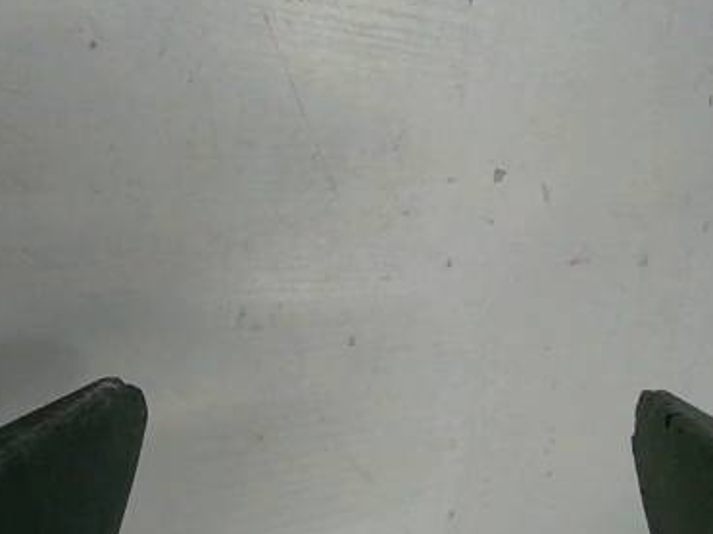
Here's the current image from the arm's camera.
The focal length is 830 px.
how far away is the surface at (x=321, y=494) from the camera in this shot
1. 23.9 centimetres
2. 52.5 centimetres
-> 1. 23.9 centimetres
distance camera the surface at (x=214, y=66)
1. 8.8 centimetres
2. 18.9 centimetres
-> 2. 18.9 centimetres
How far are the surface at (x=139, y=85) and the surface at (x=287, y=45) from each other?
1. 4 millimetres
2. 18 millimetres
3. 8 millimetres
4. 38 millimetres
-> 4. 38 millimetres
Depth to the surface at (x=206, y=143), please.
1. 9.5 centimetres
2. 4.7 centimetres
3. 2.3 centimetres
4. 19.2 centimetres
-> 4. 19.2 centimetres
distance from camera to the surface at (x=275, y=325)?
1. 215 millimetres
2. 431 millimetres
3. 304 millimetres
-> 1. 215 millimetres
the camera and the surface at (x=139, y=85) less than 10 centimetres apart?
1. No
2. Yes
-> 1. No
